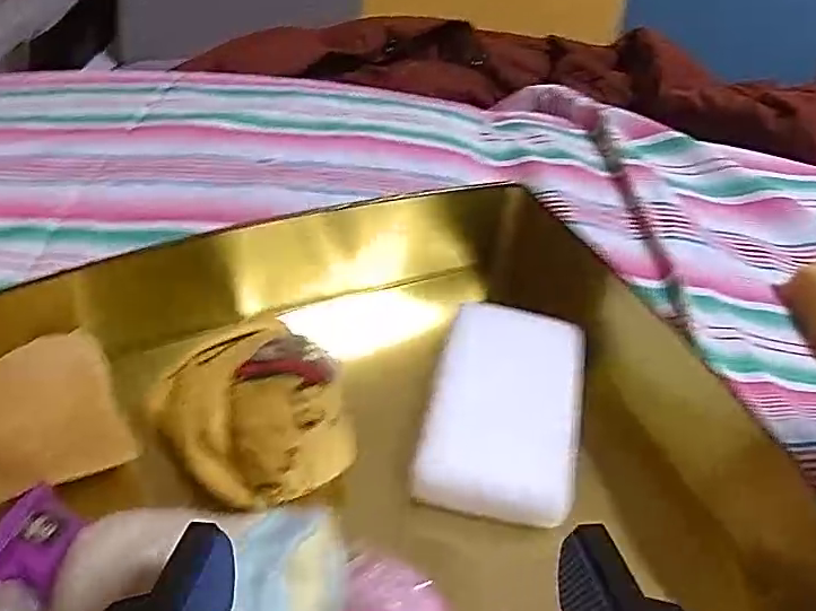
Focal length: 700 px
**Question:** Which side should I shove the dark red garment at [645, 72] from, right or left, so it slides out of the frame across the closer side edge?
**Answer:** left

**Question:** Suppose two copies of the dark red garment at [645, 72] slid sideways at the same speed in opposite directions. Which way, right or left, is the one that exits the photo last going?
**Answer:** left

